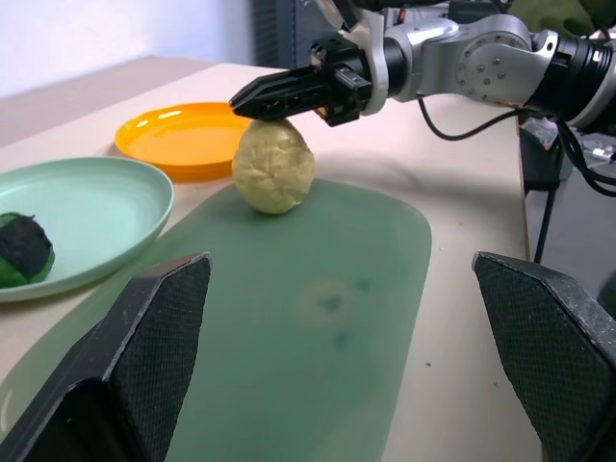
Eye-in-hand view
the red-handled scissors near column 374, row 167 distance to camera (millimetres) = Not in view
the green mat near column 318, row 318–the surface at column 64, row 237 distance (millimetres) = 225
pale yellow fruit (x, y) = column 274, row 165
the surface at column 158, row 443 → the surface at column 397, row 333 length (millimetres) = 195
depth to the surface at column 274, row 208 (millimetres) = 338
